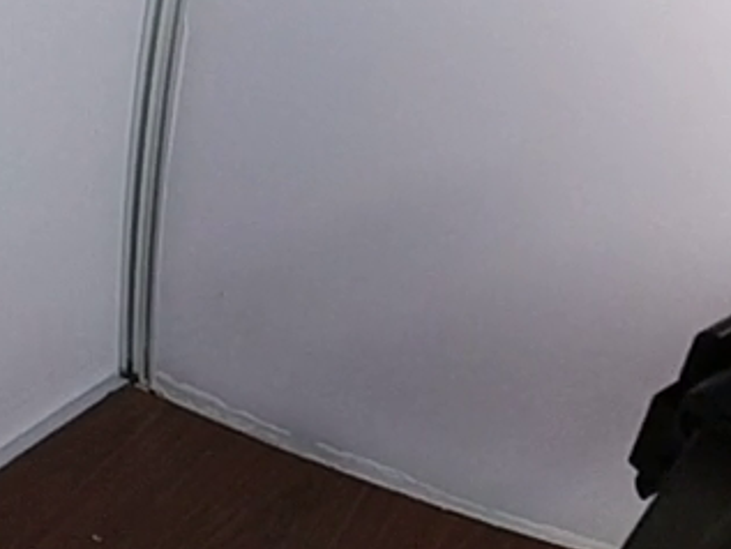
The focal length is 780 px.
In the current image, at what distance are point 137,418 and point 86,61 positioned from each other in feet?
1.19

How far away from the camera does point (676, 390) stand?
0.16m

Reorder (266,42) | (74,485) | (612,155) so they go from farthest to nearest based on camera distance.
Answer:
(266,42), (74,485), (612,155)

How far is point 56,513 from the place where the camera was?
63.4 cm

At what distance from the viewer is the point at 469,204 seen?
0.69m

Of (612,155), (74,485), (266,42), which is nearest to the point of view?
(612,155)

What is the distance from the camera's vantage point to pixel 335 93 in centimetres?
72.0

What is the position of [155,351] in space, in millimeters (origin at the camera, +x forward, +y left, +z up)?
(891, 247, -91)

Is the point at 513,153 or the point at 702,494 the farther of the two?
the point at 513,153

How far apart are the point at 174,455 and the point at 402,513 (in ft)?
0.75

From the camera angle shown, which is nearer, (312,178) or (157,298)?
(312,178)

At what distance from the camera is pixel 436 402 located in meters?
0.76

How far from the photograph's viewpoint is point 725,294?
621 mm

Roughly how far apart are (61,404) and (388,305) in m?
0.37

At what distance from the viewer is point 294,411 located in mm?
832

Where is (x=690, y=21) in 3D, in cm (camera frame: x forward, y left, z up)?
(57.4, -26.4, 20.9)

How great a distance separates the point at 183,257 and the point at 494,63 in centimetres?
40.0

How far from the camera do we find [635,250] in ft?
2.12

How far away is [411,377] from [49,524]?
0.37 m

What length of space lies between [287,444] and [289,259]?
191mm

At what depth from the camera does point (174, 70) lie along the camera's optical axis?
0.78 meters

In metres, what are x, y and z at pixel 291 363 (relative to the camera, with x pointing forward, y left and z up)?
(0.816, 0.078, -0.093)

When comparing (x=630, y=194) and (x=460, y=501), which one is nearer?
(x=630, y=194)
